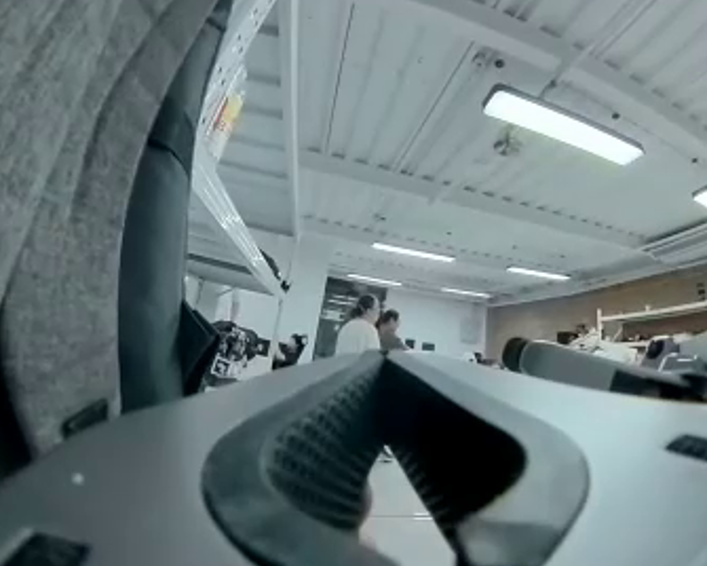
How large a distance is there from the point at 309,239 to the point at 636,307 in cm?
446.8

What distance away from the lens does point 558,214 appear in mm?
3042

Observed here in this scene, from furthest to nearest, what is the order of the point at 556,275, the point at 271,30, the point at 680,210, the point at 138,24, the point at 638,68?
the point at 556,275, the point at 680,210, the point at 638,68, the point at 271,30, the point at 138,24

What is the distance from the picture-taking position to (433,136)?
7.274ft

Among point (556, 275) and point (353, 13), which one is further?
point (556, 275)

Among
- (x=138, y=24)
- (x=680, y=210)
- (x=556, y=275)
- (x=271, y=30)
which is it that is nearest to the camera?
(x=138, y=24)

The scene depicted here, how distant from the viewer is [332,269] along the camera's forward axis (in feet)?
13.509

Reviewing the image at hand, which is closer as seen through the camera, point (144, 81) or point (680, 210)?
point (144, 81)

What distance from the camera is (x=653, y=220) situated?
2747 mm

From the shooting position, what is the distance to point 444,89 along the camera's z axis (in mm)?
1720

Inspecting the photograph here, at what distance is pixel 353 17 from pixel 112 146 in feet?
5.837

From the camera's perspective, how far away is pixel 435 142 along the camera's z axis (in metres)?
2.280

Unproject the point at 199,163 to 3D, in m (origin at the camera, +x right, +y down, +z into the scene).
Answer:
(-0.186, -0.134, 0.343)

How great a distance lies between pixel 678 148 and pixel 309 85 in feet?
9.035

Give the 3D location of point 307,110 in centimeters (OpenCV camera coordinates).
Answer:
(-38.0, -129.1, 218.0)

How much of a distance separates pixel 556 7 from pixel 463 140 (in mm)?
1227

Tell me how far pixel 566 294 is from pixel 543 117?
345.4cm

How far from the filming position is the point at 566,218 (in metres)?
3.041

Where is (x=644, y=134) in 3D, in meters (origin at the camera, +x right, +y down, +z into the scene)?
(2.070, -0.945, 1.550)

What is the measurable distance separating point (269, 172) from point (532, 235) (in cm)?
325.8

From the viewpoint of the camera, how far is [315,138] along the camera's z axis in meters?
2.529

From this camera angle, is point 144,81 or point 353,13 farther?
point 353,13

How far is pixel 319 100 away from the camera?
2.043 metres
